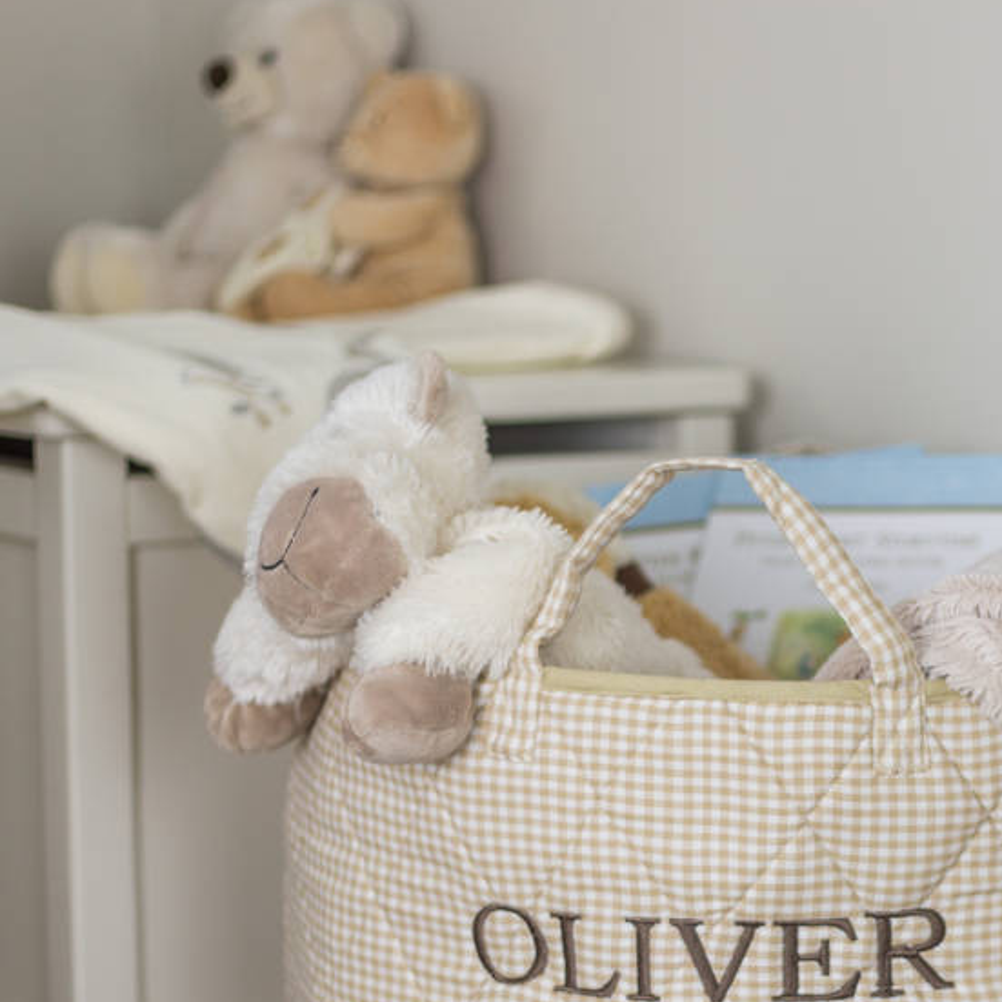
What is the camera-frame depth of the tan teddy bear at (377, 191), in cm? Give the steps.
Edge pixels: (458, 77), (271, 324)
True size parallel to the image plane ≈ 18.7 cm
Size in the image = √((458 - 271)² + (324 - 77)²) = 310 px
Focal length ≈ 4410 px
Depth = focal length × true size / size in the image = 4410 × 18.7 / 310 = 266.0 cm
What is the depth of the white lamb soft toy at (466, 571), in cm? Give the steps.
Edge pixels: (211, 675), (706, 672)
True size parallel to the image plane ≈ 22.5 cm
Size in the image = √((706 - 211)² + (675 - 672)²) = 495 px
Depth = focal length × true size / size in the image = 4410 × 22.5 / 495 = 200.5 cm
